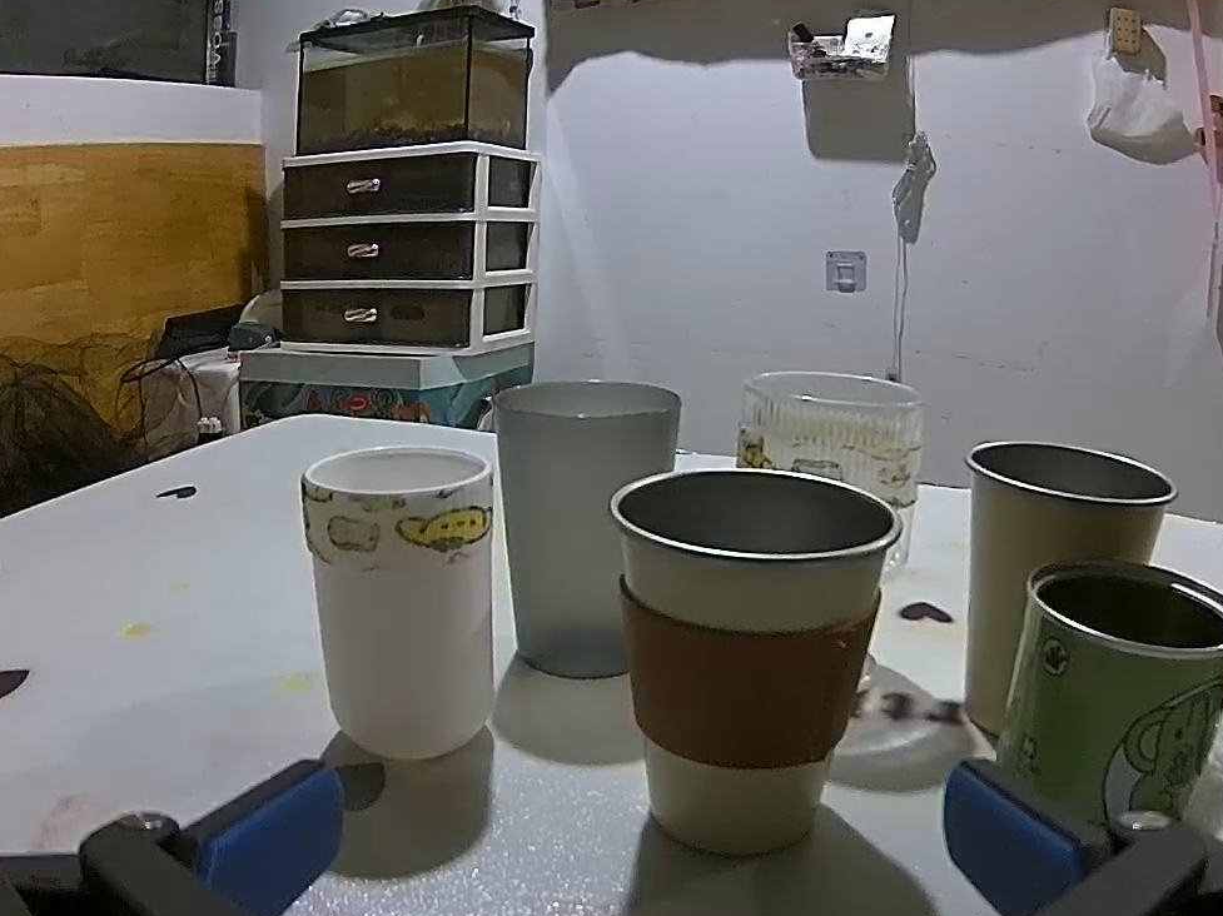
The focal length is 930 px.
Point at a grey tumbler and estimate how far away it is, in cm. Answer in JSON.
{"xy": [583, 527], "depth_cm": 36.1}
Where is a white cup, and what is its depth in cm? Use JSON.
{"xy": [403, 602], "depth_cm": 29.2}
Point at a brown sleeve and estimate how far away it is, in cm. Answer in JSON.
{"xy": [749, 656], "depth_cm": 24.5}
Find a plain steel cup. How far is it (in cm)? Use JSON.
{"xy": [1068, 544], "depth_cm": 29.9}
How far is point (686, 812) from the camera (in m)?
0.276
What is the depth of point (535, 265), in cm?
137.7
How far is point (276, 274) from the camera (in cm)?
155.8
